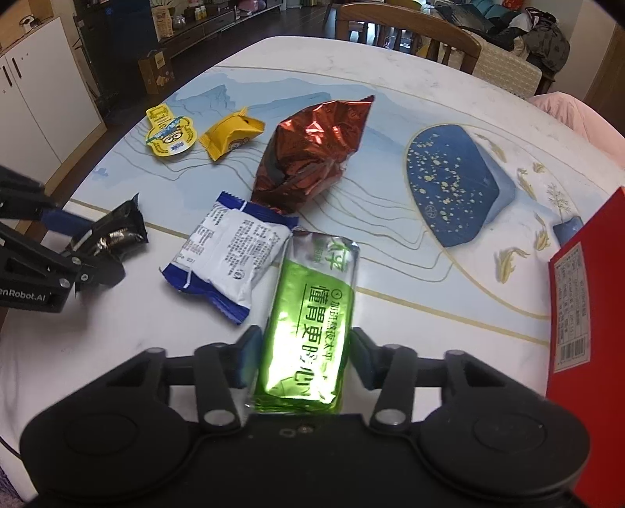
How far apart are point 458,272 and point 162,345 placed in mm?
208

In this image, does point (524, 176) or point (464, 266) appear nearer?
point (464, 266)

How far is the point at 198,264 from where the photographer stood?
0.563 ft

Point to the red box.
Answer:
(582, 312)

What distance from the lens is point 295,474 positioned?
42 millimetres

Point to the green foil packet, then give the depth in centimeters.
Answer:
(308, 324), 13.8 centimeters

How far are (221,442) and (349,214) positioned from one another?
187mm

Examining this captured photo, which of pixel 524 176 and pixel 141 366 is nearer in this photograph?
pixel 141 366

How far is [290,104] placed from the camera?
0.289 metres

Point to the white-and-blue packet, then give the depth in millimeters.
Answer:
(231, 254), 175 millimeters

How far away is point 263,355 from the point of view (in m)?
0.130

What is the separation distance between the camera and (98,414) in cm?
4.7

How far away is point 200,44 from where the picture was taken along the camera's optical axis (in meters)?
2.047

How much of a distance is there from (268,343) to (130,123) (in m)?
2.006

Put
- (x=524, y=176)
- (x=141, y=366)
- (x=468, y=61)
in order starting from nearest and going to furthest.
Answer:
(x=141, y=366)
(x=524, y=176)
(x=468, y=61)

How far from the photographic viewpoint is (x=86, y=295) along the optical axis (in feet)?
0.577

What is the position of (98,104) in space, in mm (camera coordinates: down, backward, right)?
(-1090, -1358, -1408)

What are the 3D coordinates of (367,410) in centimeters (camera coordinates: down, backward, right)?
(8.0, -14.6, 3.4)

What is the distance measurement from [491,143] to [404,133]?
12.1 centimetres

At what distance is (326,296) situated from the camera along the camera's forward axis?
146 mm

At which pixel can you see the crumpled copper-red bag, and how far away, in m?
[312,152], 0.161 m
